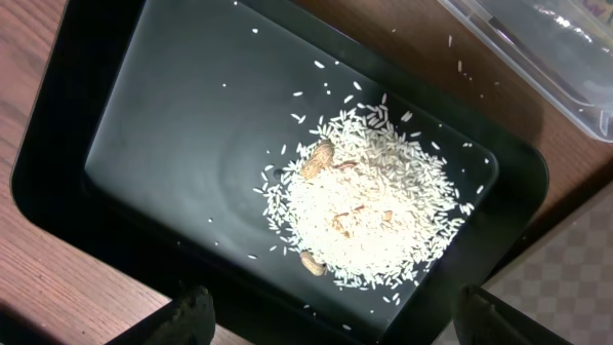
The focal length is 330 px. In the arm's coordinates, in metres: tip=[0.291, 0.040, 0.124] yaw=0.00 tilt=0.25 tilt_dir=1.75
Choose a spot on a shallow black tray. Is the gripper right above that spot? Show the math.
Shallow black tray: pixel (59, 201)
Spot straight below the gripper: (338, 197)
Gap right in the picture ≈ -0.186 m
Gap up in the picture ≈ -0.005 m
Picture right, in the arm's axes = (cos(yaw), sin(yaw)) = (cos(0.00), sin(0.00)) = (1.000, 0.000)
Picture up, in the arm's axes = (-sin(yaw), cos(yaw)) = (0.000, 1.000)
Move = gap right * picture right + gap up * picture up = -0.186 * (1.000, 0.000) + (-0.005) * (0.000, 1.000) = (-0.186, -0.005) m
Goal = tip + move = (0.291, 0.040) + (-0.186, -0.005) = (0.105, 0.035) m
Distance to move = sqrt((-0.186)^2 + (-0.005)^2) = 0.186 m
Lined up (within 0.02 m)? 0.186 >= 0.02, so no
